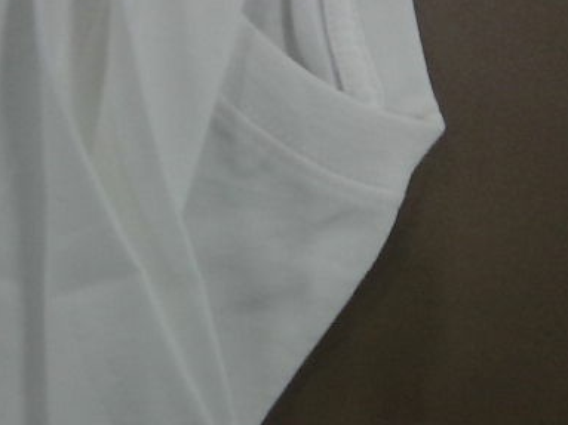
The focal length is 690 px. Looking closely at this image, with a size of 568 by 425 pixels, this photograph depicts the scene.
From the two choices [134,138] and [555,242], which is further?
[555,242]

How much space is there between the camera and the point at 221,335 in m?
0.177

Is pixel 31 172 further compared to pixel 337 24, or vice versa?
pixel 337 24

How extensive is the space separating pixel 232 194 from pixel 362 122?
0.041m

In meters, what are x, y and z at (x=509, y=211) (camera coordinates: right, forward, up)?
(0.066, 0.202, 0.000)

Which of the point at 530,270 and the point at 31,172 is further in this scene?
the point at 530,270

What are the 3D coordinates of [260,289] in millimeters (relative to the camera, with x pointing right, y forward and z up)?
(-6, 180, -20)

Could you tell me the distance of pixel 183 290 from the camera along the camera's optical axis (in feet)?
0.572

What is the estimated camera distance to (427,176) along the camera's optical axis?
196 millimetres

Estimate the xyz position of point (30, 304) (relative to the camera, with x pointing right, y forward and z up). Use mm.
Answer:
(-61, 166, -22)

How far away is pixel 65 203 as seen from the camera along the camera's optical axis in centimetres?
16.7

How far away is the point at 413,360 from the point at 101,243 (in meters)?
0.091

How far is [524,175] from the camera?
0.667 feet

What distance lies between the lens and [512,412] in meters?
0.201

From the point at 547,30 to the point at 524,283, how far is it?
7.7 cm

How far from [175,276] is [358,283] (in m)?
0.049

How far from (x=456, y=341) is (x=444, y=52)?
8.3cm

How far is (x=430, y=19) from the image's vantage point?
0.197 meters

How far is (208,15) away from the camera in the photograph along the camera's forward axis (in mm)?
176

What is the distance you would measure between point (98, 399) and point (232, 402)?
0.108 feet

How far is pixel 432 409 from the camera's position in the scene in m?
0.195
